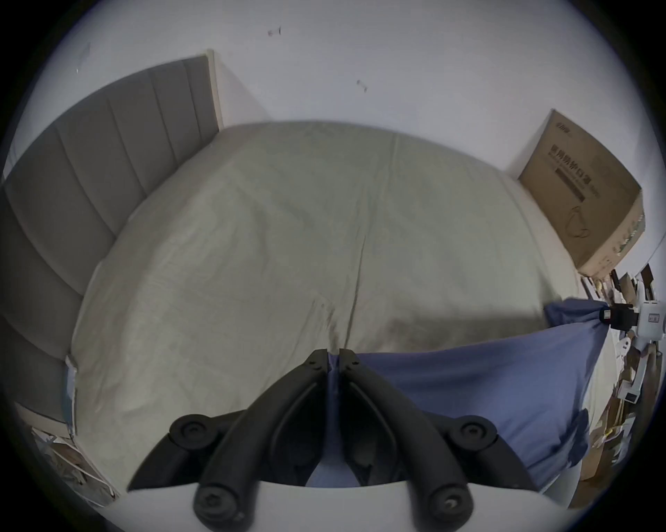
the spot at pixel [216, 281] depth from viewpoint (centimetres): 23.9
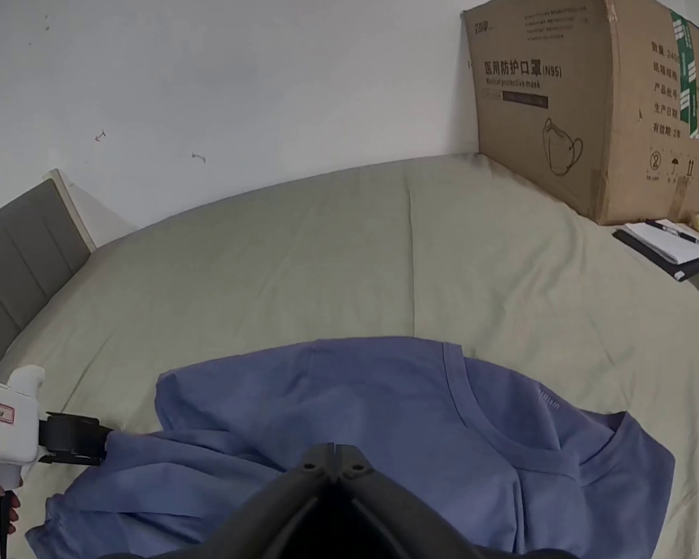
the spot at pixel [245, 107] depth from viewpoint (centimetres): 86.6
